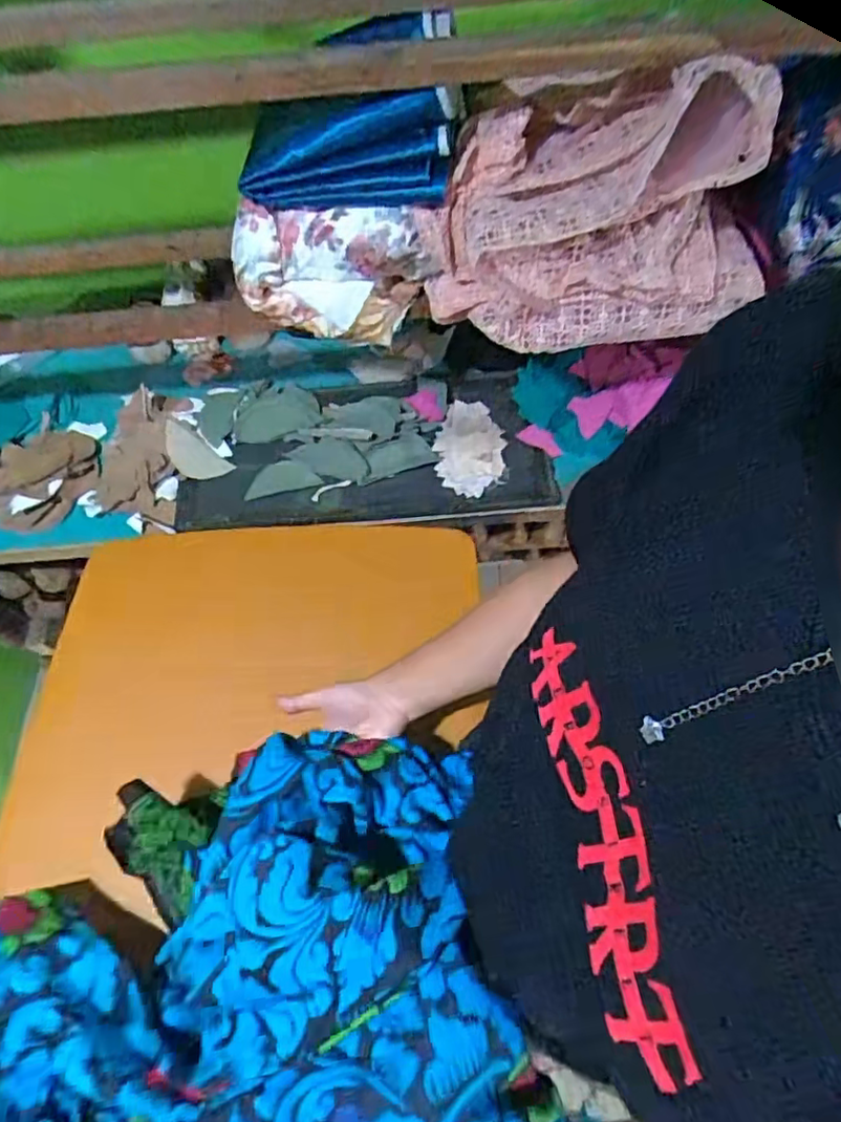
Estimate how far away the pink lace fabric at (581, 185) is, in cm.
60.8
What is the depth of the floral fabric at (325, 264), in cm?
67.2
